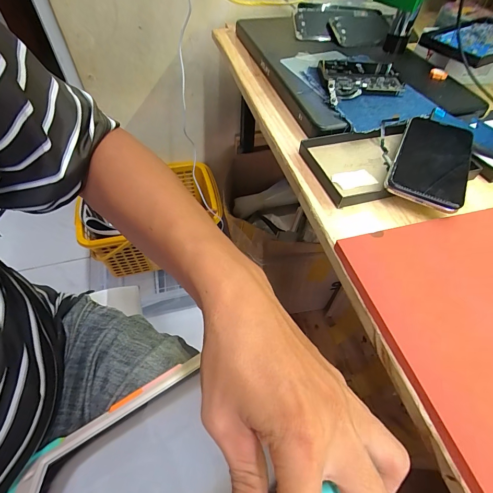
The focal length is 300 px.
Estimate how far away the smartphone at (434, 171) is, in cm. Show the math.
Opposite edges: (447, 124), (420, 204)
Actual size across the view ≈ 8.7 cm
Size in pixels = √((447 − 420)² + (204 − 124)²) = 84 px
Distance from the camera = focal length × actual size ÷ size in pixels = 300 × 8.7 ÷ 84 = 31.1 cm
